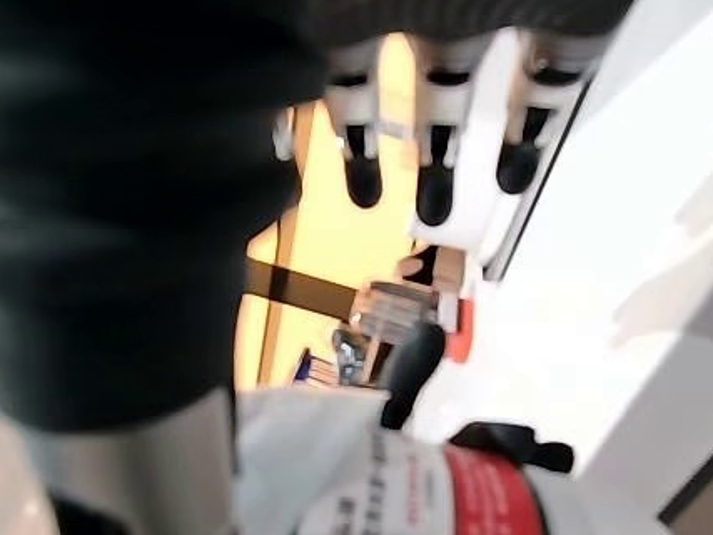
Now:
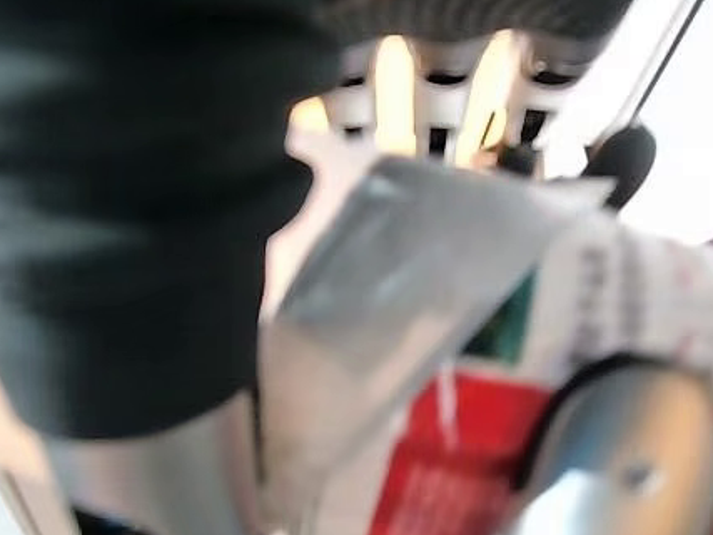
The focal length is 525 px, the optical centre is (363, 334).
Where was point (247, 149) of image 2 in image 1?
on the gripper
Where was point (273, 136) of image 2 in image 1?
on the gripper
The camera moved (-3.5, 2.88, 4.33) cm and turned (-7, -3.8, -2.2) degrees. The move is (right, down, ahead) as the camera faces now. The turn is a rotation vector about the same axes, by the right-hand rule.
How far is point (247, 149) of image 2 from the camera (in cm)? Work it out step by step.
Same point in image 1: it moves with the camera, so can't triangulate
Depth ≈ 5.3 cm
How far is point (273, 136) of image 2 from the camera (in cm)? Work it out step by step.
Same point in image 1: it moves with the camera, so can't triangulate
Depth ≈ 5.5 cm
